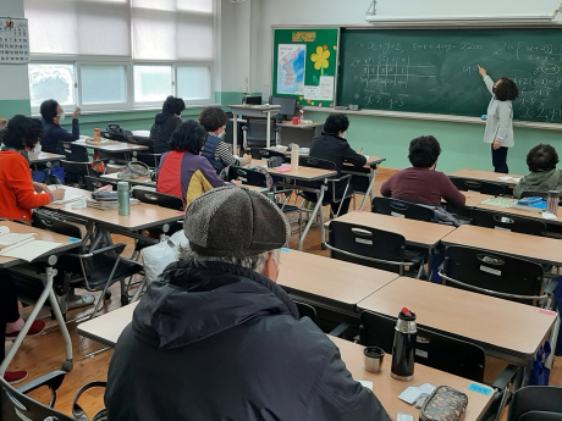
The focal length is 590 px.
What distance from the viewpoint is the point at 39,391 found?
10.2 feet

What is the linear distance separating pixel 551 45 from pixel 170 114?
520 cm

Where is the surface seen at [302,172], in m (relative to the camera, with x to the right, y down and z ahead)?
(0.20, -0.36, 5.55)

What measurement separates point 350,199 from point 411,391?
4643 mm

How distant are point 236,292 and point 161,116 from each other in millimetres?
5552

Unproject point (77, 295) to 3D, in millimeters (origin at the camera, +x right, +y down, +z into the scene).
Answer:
(-1492, 627, 4294)

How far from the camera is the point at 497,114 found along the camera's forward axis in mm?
7961

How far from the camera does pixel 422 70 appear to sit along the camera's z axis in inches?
357

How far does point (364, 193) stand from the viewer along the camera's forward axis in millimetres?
6282

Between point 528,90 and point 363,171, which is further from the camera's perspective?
point 528,90

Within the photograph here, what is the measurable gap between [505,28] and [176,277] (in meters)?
8.18

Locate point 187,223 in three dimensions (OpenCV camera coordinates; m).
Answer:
(-0.22, 0.03, 1.37)

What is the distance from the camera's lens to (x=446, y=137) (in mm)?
9144

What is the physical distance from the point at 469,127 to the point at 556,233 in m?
4.92

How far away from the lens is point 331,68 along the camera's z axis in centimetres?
994

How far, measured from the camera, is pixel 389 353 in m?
2.16

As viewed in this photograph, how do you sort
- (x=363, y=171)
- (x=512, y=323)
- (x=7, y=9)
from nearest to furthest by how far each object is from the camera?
(x=512, y=323) → (x=363, y=171) → (x=7, y=9)

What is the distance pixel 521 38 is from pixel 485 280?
20.1 ft

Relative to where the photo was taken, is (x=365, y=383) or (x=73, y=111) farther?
(x=73, y=111)

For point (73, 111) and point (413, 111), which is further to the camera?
point (413, 111)

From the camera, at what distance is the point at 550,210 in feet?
13.7

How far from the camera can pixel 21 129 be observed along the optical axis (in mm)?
3673

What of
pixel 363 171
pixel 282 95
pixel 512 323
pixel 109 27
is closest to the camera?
pixel 512 323
